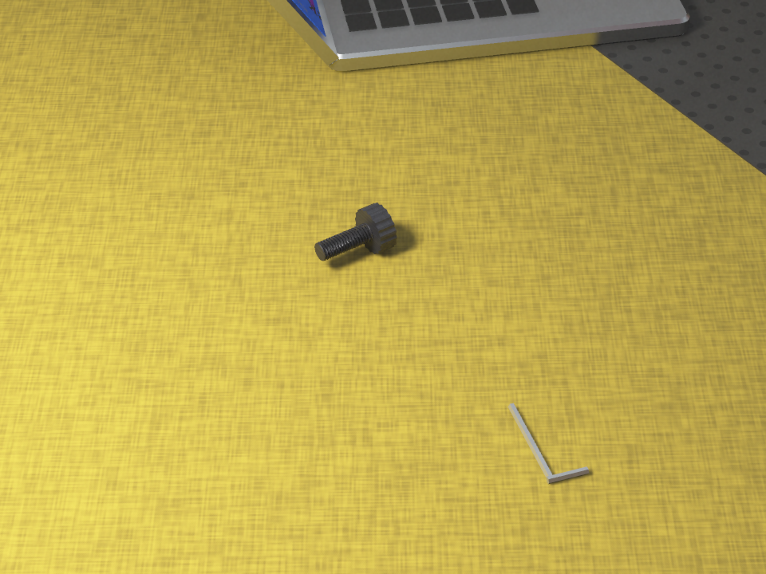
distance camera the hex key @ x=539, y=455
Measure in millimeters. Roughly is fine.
approximately 806 mm
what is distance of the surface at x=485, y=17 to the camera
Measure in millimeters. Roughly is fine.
approximately 1061 mm
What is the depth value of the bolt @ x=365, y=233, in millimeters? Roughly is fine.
approximately 908 mm
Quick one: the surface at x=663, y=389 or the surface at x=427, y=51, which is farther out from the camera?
the surface at x=427, y=51
